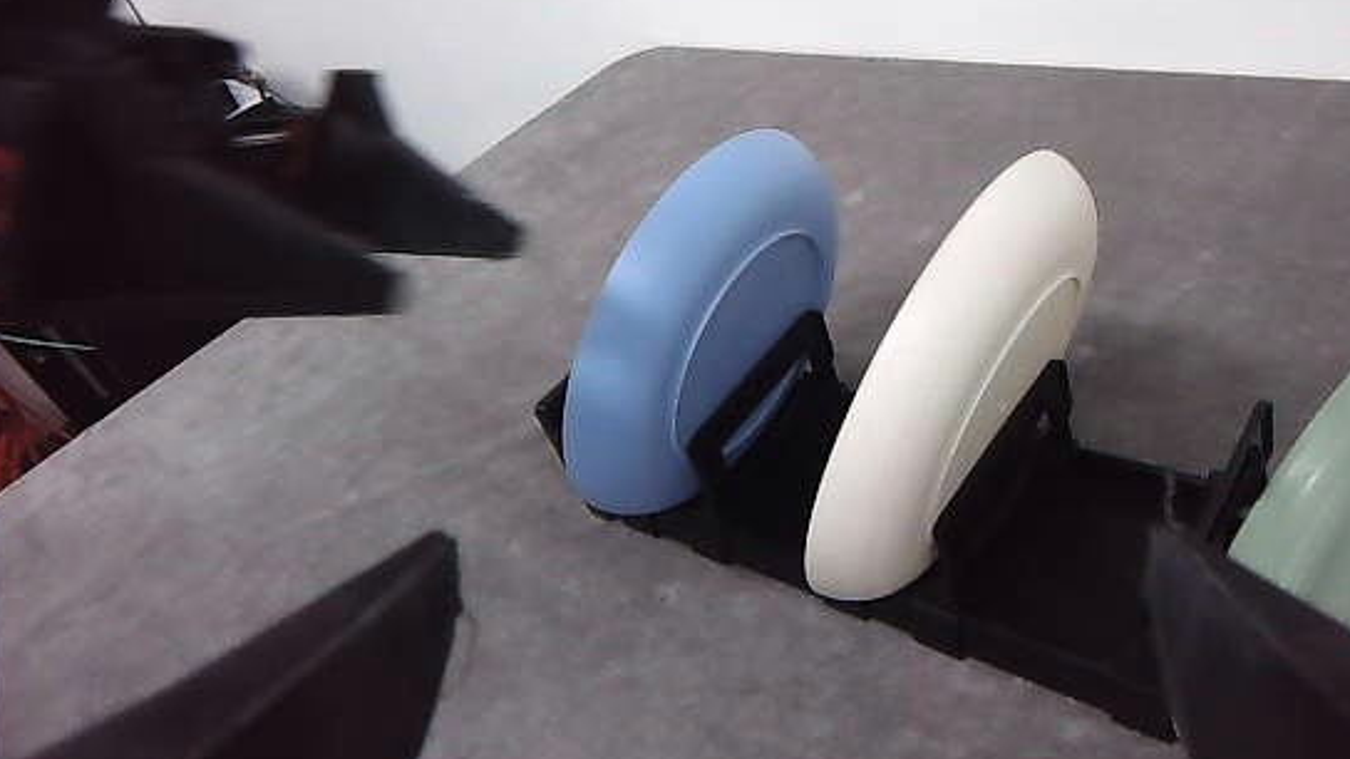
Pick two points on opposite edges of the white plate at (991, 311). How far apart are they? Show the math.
True size ~ 18.1 cm
Edge pixels: (818, 591), (1078, 175)
Size in pixels = sqrt((1078 - 818)**2 + (591 - 175)**2) = 491 px
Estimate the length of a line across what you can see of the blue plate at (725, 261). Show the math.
True size ~ 18.5 cm
Edge pixels: (576, 487), (810, 154)
Size in pixels = sqrt((810 - 576)**2 + (487 - 154)**2) = 407 px
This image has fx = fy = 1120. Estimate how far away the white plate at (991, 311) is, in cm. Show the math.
Distance = focal length * true size / size in pixels = 1120 * 18.1 / 491 = 41.3 cm
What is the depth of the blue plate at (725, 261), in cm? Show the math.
Distance = focal length * true size / size in pixels = 1120 * 18.5 / 407 = 50.9 cm
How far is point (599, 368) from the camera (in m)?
0.455
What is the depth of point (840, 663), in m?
0.484
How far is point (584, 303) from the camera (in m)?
0.786
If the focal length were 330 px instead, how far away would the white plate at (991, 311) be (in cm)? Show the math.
Distance = focal length * true size / size in pixels = 330 * 18.1 / 491 = 12.2 cm
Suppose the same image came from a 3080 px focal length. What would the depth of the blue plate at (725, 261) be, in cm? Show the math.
Distance = focal length * true size / size in pixels = 3080 * 18.5 / 407 = 140.0 cm
